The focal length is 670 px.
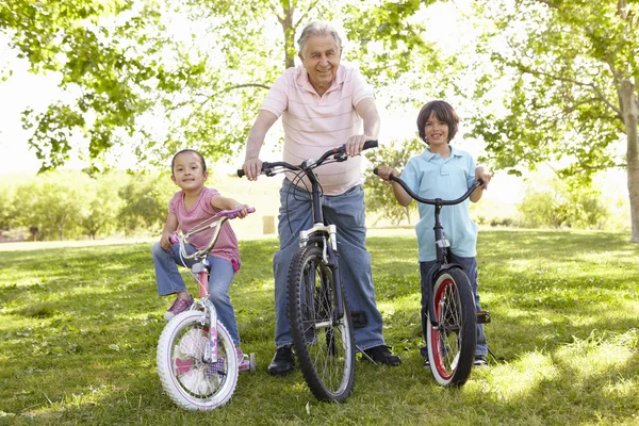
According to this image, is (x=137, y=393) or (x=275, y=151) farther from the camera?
(x=275, y=151)

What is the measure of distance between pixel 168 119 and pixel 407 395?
18766 millimetres

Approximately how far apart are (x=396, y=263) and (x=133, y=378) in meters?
10.4

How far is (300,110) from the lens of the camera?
4641 mm

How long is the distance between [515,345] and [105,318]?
5077 millimetres

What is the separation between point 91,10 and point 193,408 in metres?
8.74

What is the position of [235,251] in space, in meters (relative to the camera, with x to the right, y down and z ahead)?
(-0.58, 0.27, 4.62)

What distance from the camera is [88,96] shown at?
42.5 ft

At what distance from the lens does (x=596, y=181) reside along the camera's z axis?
3800cm

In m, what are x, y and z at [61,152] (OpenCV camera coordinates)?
(-5.23, -1.22, 13.56)

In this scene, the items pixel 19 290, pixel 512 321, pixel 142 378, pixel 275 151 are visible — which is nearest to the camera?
pixel 142 378

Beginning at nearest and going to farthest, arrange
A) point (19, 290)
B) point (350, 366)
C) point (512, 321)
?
point (350, 366) → point (512, 321) → point (19, 290)

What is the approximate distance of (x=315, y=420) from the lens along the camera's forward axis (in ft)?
11.8

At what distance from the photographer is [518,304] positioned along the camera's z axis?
7.34 m

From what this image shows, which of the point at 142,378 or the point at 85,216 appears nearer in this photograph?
the point at 142,378

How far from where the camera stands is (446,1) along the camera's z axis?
10898 millimetres

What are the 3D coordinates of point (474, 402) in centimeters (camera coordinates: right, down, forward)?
(88, 108, 382)

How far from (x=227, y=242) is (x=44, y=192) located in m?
77.6

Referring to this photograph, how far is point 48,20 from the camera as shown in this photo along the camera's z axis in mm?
10836

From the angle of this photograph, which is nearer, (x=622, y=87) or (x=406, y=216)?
(x=622, y=87)

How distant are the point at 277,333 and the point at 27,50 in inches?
339

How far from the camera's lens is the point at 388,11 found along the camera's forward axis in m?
9.49

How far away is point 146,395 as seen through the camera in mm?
4285
